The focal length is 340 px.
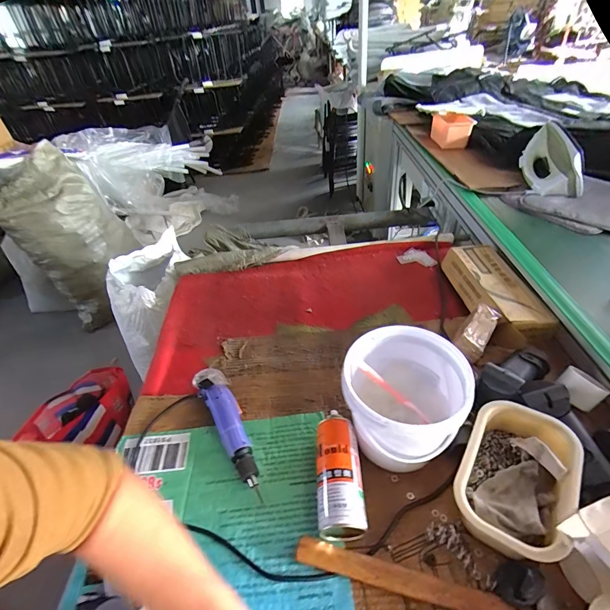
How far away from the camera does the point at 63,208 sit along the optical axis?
1.668 metres

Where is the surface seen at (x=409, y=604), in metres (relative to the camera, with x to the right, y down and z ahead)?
(0.133, 0.380, 0.429)

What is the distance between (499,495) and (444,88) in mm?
2081

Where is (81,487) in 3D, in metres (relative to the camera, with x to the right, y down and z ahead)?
(-0.178, 0.145, 0.269)

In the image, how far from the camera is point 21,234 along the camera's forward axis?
1643 mm

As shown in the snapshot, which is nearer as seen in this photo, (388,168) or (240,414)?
(240,414)

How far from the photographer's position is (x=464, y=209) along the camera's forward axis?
1162mm

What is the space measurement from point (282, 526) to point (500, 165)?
4.446ft

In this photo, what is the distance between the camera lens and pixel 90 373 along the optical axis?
1310 millimetres

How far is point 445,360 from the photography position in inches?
20.98

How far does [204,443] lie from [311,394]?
21.8 cm

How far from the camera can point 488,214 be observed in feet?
3.469

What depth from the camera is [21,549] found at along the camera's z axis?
0.219 m

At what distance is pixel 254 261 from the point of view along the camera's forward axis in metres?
1.039

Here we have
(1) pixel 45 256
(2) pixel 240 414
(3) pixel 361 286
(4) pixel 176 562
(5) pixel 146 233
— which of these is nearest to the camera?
(4) pixel 176 562

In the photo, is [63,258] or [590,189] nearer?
[590,189]

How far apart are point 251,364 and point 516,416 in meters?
0.500

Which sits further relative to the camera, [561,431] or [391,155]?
[391,155]

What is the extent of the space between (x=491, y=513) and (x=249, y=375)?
0.475m

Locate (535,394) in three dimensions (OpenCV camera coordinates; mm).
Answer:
(383, 149, 563)

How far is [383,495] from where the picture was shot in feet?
1.736

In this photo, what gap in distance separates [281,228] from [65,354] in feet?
5.659

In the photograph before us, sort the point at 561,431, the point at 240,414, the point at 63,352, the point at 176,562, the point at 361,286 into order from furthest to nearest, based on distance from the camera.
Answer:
the point at 63,352
the point at 361,286
the point at 240,414
the point at 561,431
the point at 176,562
